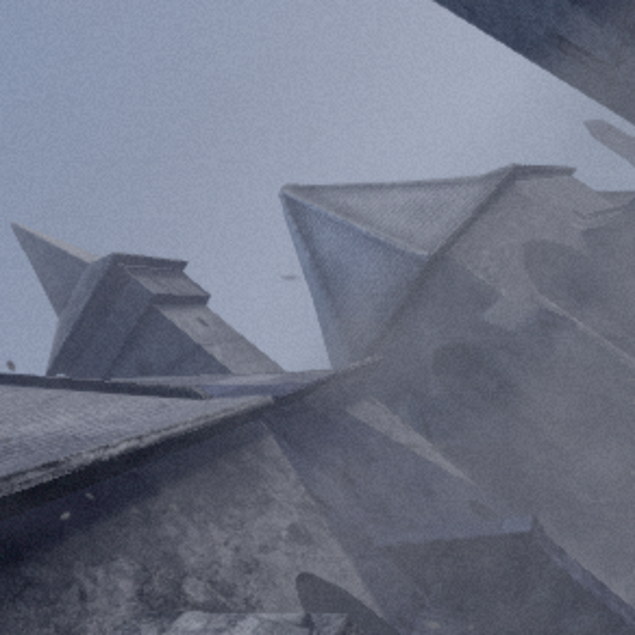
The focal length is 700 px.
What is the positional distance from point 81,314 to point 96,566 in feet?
53.5

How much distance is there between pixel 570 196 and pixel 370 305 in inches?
262

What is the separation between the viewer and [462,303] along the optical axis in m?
14.6

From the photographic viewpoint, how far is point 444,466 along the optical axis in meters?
13.5

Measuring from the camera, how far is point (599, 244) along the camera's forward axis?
50.1ft

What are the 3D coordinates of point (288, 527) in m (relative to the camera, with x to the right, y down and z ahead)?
(-0.31, 2.19, 6.98)

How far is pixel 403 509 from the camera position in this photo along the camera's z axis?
10323mm

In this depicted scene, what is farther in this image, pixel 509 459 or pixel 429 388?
pixel 429 388

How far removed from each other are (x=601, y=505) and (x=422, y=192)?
757 centimetres

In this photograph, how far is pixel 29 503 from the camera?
4645mm

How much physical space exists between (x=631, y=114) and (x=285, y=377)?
7040mm

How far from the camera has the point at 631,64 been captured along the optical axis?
29.7ft

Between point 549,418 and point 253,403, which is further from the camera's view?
point 549,418

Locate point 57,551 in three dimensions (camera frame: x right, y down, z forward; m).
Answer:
(-1.87, 1.68, 4.60)

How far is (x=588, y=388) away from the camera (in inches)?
536

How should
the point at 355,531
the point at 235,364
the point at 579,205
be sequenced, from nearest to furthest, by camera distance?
the point at 355,531, the point at 579,205, the point at 235,364

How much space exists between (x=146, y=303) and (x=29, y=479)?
1575 centimetres

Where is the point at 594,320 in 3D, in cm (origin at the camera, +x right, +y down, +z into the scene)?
(537, 23, 1496)

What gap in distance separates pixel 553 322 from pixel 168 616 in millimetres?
10224

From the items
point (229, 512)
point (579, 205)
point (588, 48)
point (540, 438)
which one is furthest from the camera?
point (579, 205)

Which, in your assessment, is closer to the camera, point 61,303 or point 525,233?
point 525,233

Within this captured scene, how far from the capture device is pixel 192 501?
6.28 meters

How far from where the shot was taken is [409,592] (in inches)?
291
